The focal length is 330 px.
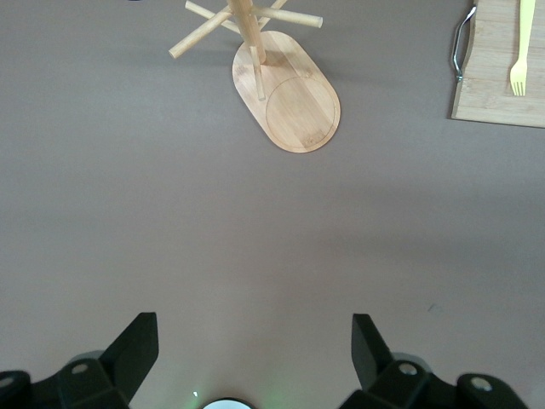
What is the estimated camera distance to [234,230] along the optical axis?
62.8cm

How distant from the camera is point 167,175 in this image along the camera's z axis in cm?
61.2

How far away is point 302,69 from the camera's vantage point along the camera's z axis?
56.2cm

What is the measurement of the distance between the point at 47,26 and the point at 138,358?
26.32 inches

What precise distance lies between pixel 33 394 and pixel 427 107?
0.629 m

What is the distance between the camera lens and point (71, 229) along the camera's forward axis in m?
0.638

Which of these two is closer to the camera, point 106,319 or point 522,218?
point 522,218

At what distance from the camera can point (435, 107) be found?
57.4cm

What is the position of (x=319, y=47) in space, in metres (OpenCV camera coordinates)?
(0.076, -0.274, 0.561)

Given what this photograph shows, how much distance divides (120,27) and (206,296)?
51.2 cm

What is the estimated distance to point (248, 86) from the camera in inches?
22.41

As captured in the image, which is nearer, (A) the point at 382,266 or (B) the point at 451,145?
(B) the point at 451,145

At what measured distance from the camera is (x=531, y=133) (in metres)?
0.577

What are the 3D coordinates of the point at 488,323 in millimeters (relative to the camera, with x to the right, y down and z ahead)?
(423, 229, 649)

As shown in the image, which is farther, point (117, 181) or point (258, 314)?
point (258, 314)

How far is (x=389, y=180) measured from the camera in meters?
0.601

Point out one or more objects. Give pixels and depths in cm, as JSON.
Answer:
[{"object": "wooden mug tree", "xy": [272, 77], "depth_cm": 56.6}]

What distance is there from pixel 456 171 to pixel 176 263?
551 mm
